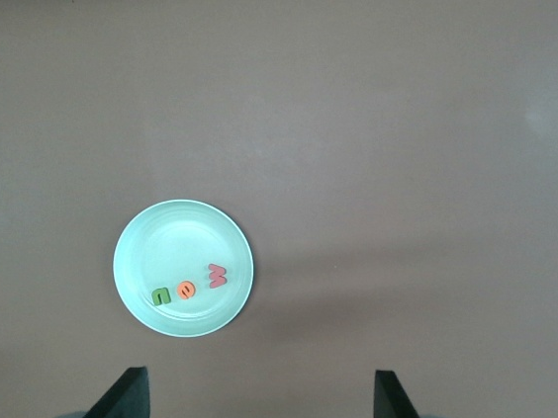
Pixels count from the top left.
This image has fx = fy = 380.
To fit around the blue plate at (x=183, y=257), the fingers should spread 20 cm.
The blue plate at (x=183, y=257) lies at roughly 56 cm from the camera.
